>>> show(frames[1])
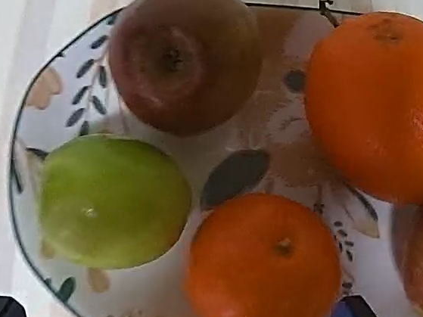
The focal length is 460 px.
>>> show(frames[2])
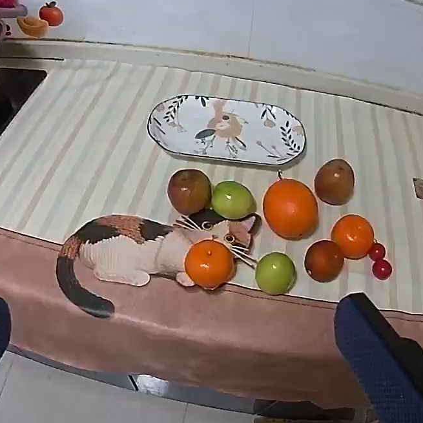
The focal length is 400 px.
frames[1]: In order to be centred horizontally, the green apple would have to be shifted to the right.
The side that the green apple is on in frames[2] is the right.
